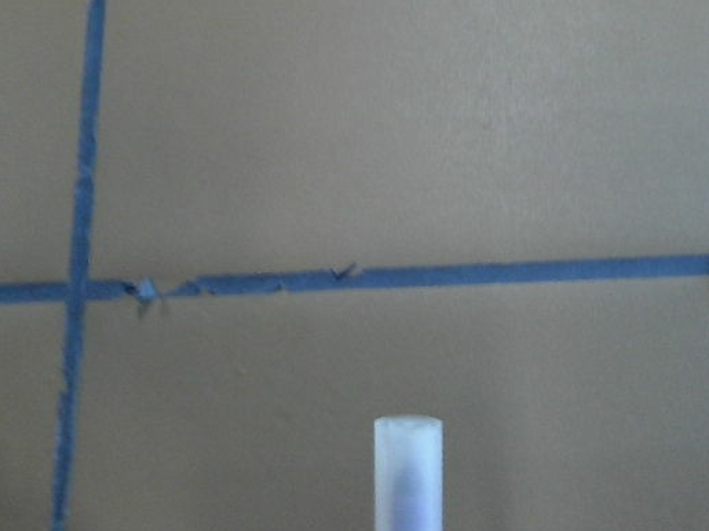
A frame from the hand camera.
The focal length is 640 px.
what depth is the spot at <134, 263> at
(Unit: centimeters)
31.3 centimetres
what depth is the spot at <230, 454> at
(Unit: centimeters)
28.6 centimetres
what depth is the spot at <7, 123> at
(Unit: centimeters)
33.9 centimetres
